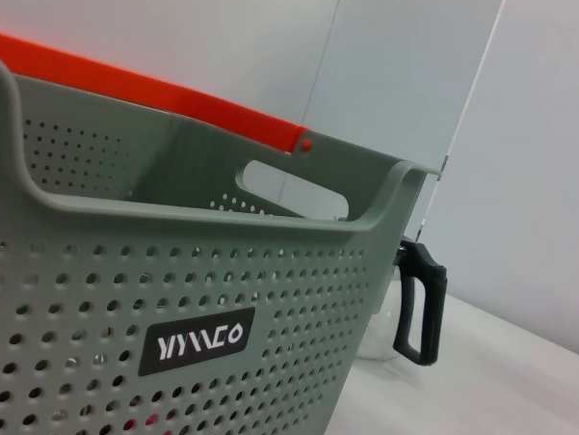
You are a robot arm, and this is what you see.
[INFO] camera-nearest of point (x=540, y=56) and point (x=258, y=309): Point (x=258, y=309)
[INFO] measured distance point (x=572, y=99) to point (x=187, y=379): 78 centimetres
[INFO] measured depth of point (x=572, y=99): 85 centimetres
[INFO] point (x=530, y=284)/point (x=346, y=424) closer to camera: Point (x=346, y=424)
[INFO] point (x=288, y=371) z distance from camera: 30 centimetres
